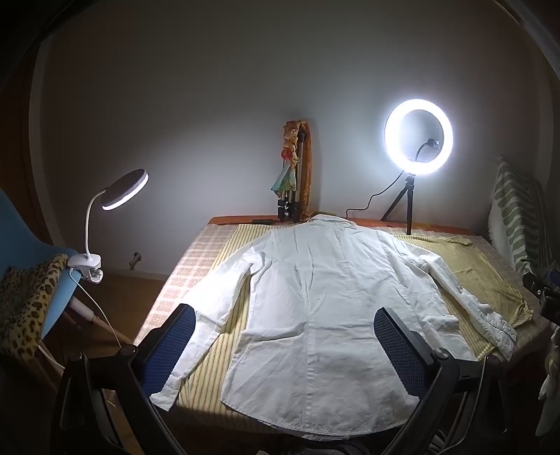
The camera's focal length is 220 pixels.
Compute the depth of the clip lamp at 123,191 in camera coordinates. In centimetres, please.

Roughly 26.7 centimetres.

Compute the depth of the point at 300,228 in camera coordinates. In centimetres, please.

Roughly 65.2 centimetres.

Compute the depth of the point at 366,160 in camera coordinates. In centimetres, please.

Roughly 65.0 centimetres.

Compute the depth of the white long-sleeved shirt at 315,308 in camera coordinates. In centimetres, please.

Roughly 39.2 centimetres.

Compute the depth of the point at 220,96 in camera coordinates. In centimetres, please.

Roughly 56.1 centimetres.

